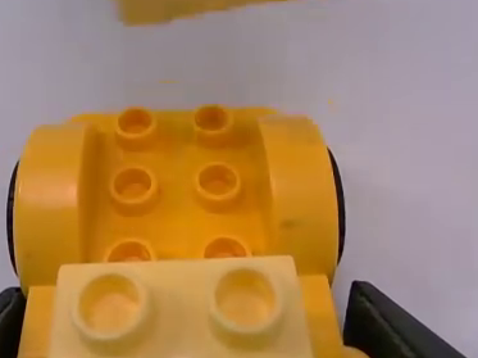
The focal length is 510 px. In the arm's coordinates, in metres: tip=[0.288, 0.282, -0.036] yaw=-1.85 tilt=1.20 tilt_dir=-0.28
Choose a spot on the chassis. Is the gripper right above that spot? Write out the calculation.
Chassis: at (51, 203)
Spot straight below the gripper: (189, 314)
Offset right in the picture ≈ -0.022 m
Offset up in the picture ≈ 0.008 m
Picture right, in the arm's axes = (cos(yaw), sin(yaw)) = (cos(-1.85), sin(-1.85)) = (-0.276, -0.961)
Picture up, in the arm's axes = (-sin(yaw), cos(yaw)) = (0.961, -0.276)
Move = offset right × picture right + offset up × picture up = -0.022 × (-0.276, -0.961) + 0.008 × (0.961, -0.276) = (0.014, 0.019) m
New position = tip + move = (0.288, 0.282) + (0.014, 0.019) = (0.302, 0.301) m
Length of the move = √(0.014² + 0.019²) = 0.024 m
Lined up (within 0.02 m)? 0.024 ≥ 0.02, so no
